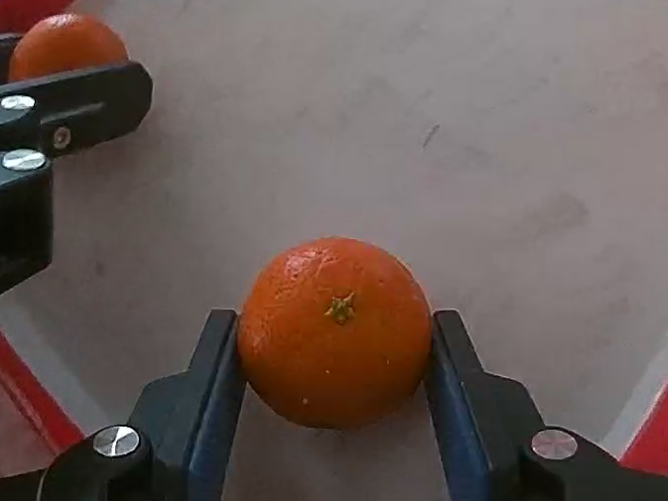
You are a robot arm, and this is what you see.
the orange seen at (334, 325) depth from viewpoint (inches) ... 3.9
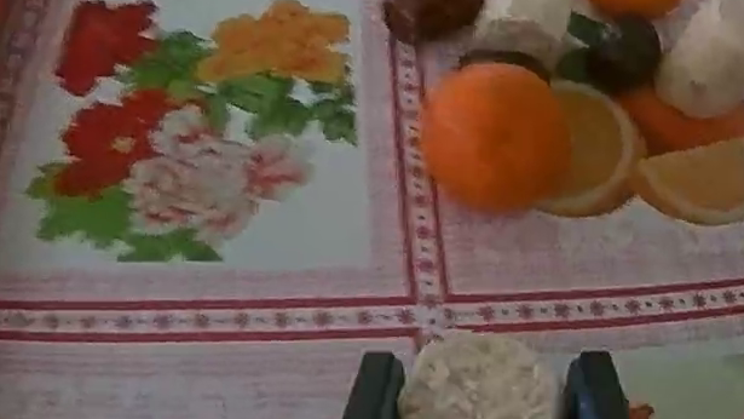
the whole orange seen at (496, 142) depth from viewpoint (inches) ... 6.6
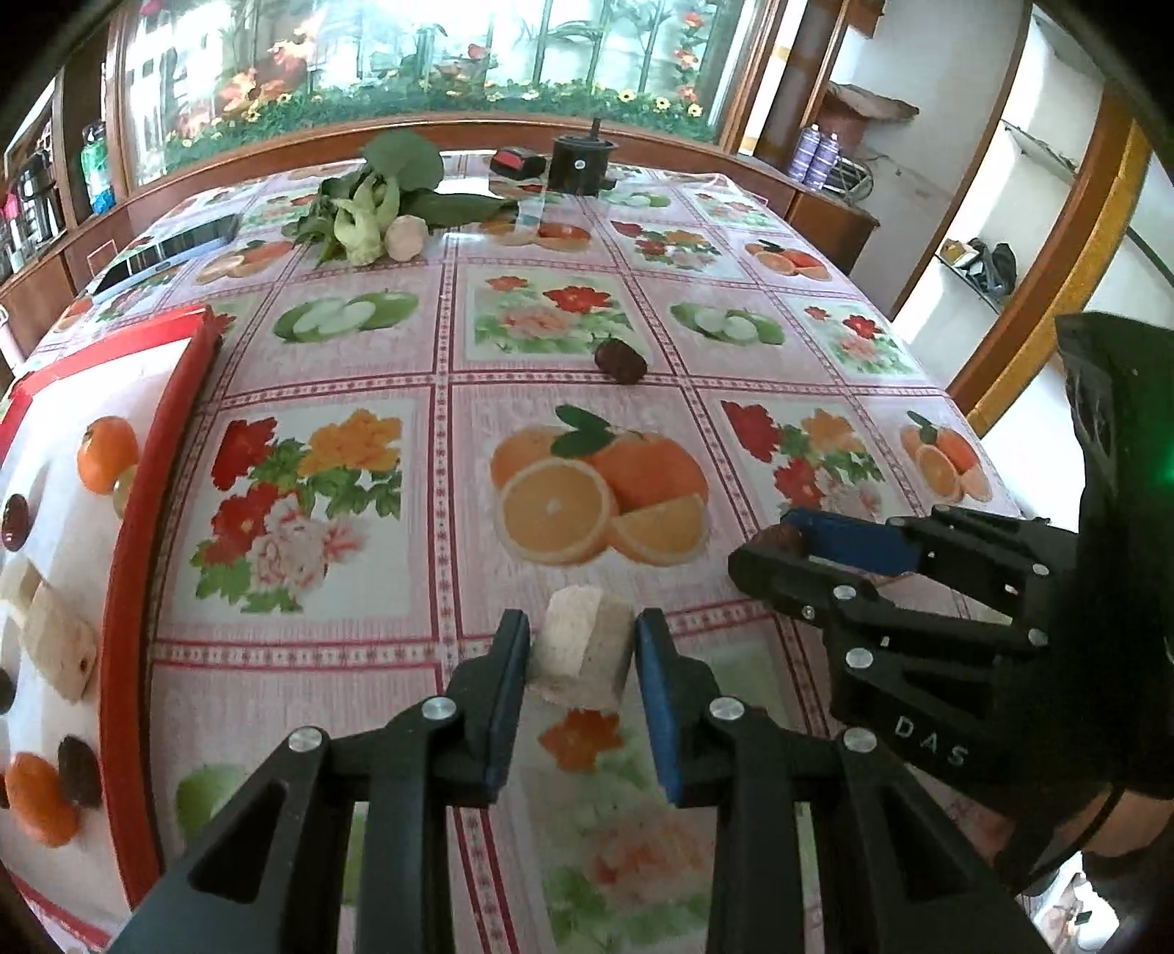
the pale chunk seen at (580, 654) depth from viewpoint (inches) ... 4.1
